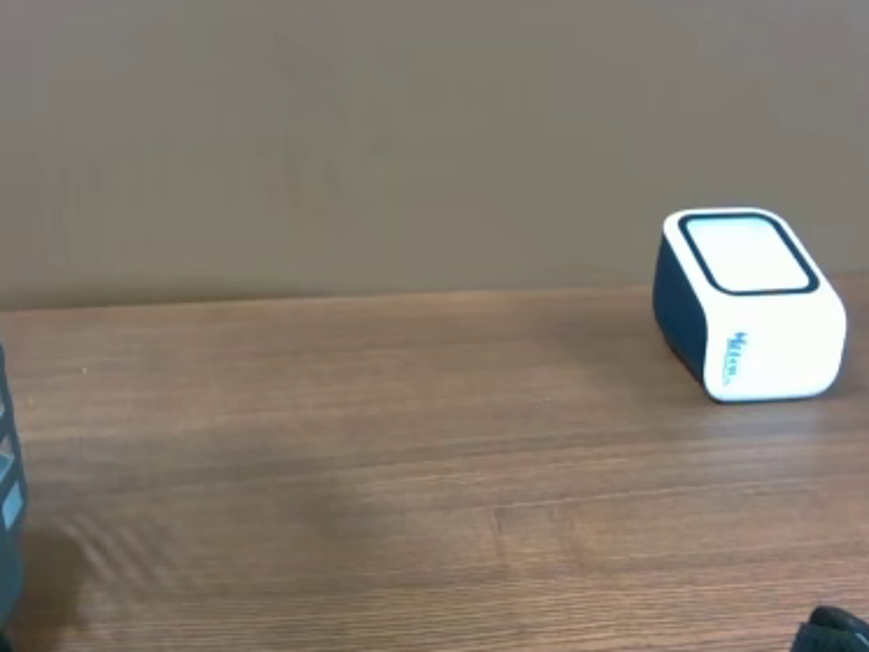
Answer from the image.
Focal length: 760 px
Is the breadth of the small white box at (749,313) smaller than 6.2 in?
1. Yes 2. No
1.
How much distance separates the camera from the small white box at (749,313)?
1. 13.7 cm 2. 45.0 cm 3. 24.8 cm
2.
